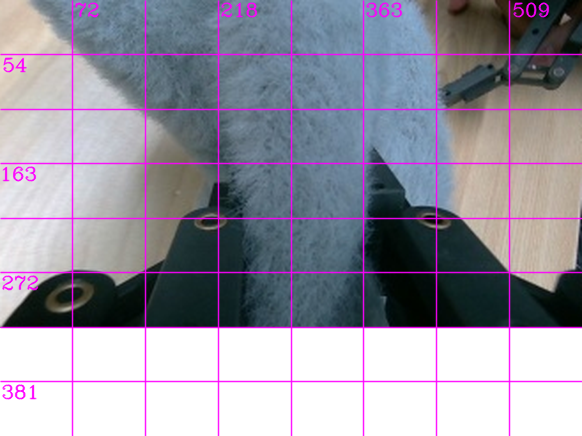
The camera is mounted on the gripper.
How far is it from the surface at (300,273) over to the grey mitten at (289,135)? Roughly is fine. 3 cm
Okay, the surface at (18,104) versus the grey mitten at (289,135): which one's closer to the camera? The grey mitten at (289,135)
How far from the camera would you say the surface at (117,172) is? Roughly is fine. 20 cm
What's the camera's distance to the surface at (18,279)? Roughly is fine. 17 cm
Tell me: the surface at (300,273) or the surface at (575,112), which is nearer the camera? The surface at (300,273)
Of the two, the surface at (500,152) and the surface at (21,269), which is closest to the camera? The surface at (21,269)
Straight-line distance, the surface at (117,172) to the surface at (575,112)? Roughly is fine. 33 cm
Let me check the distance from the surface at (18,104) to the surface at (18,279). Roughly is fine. 9 cm
